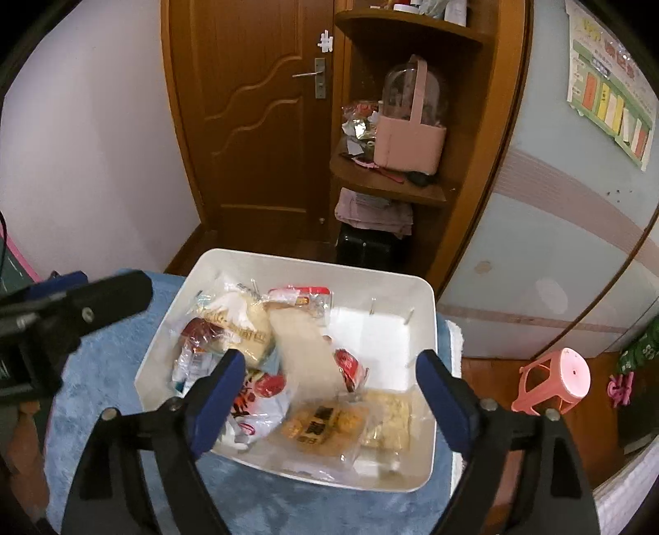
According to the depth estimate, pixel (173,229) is 1225 millimetres from the camera.
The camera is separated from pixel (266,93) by 858 millimetres.
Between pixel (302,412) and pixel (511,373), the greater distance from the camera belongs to pixel (511,373).
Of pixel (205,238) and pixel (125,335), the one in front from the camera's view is pixel (125,335).
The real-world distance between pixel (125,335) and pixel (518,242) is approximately 888 millimetres.
